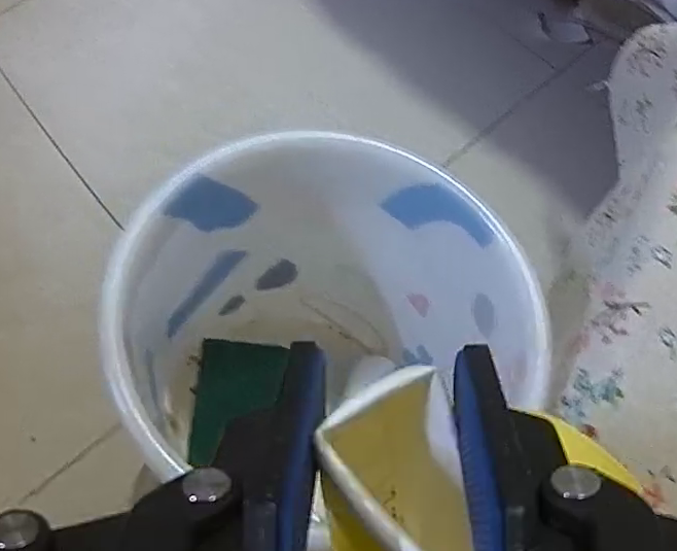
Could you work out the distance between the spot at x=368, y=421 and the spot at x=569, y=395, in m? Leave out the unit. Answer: 0.165
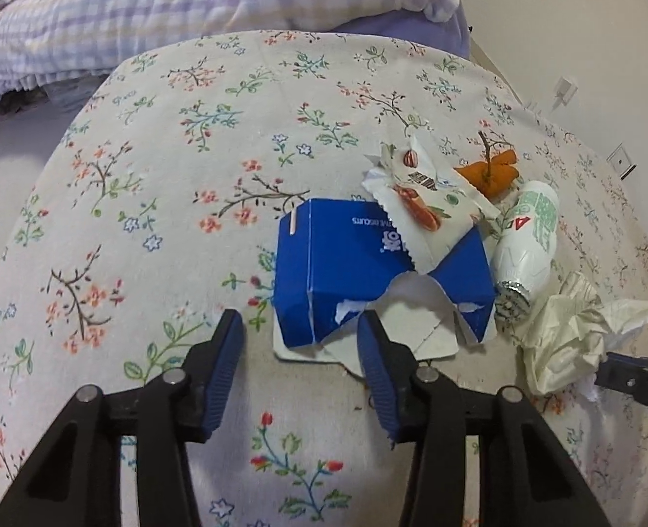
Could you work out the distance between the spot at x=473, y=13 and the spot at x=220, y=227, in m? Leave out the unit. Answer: 2.287
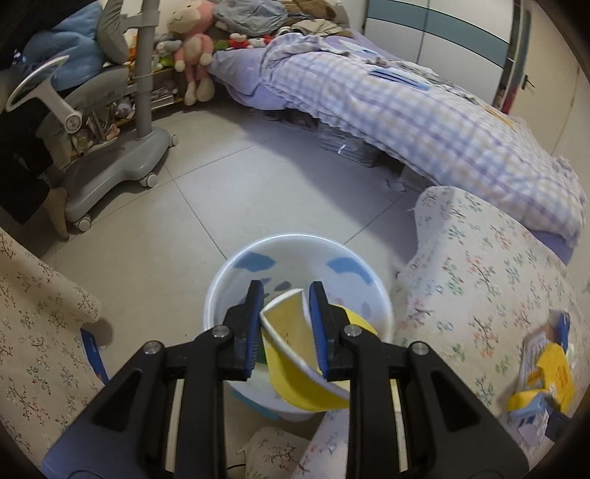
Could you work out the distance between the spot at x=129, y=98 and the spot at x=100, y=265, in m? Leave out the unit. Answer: 1.134
